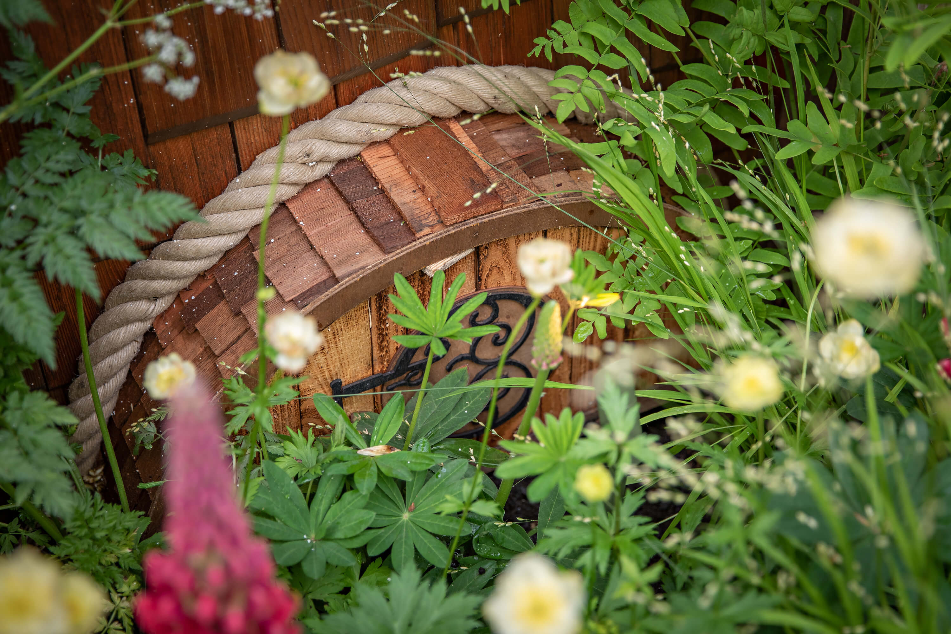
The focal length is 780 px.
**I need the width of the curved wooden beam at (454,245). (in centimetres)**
2.9 centimetres or so.

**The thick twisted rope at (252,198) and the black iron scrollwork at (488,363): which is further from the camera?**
My answer is the black iron scrollwork.

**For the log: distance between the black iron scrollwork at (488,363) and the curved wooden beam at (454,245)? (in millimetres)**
Close to 183 millimetres.

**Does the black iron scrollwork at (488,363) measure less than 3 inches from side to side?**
no

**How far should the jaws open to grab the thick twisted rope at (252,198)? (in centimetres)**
Around 5.0 centimetres, I'd say.

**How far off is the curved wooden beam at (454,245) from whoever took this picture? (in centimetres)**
About 86.2 centimetres.

